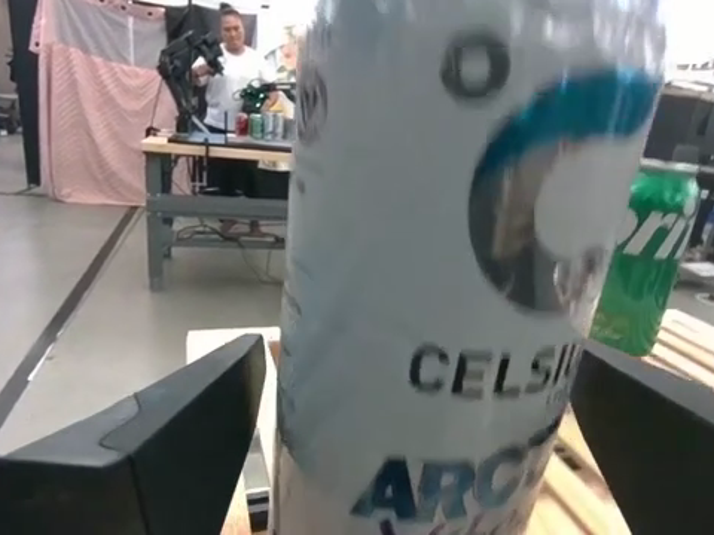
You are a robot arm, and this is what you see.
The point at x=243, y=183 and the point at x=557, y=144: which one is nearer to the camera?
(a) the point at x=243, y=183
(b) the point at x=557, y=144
b
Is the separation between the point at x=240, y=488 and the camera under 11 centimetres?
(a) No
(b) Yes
a
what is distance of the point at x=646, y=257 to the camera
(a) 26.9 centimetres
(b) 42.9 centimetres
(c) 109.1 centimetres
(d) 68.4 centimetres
a
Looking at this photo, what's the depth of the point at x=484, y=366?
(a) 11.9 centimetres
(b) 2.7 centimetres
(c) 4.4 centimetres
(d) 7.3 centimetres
d
